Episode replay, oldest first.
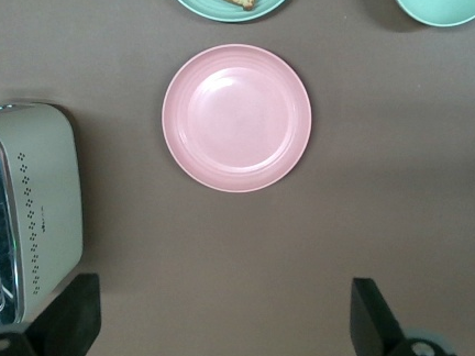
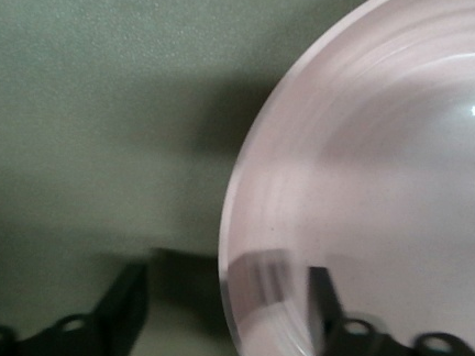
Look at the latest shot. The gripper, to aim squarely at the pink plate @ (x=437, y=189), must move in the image up.
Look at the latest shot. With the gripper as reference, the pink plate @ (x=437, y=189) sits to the right.
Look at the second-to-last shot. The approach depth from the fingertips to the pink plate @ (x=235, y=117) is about 42.9cm.
